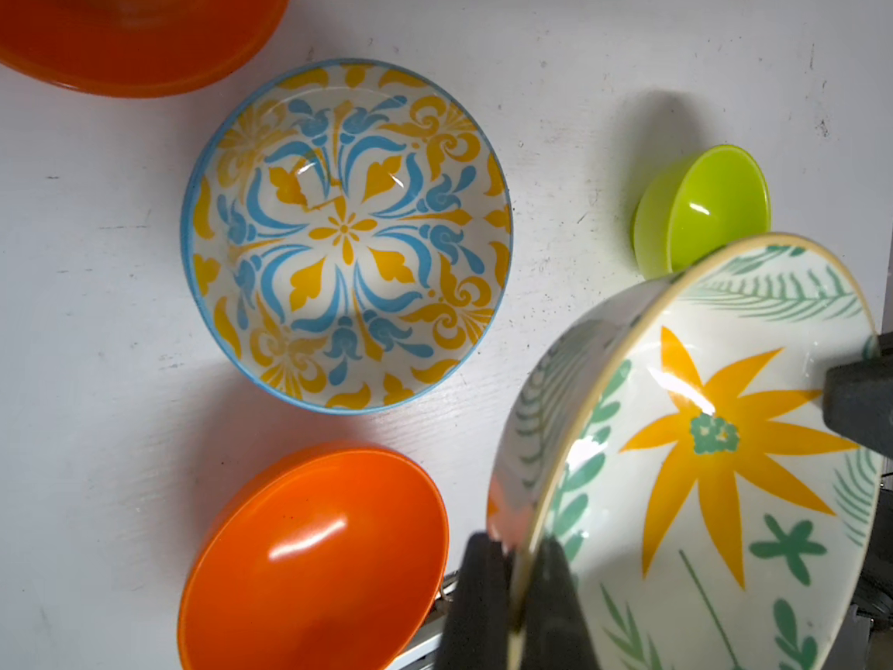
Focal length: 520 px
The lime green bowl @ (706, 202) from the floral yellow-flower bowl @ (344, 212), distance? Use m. Somewhere around 0.255 m.
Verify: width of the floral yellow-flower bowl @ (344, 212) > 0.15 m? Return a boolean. False
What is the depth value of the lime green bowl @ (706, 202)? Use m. The lime green bowl @ (706, 202) sits about 0.371 m away.
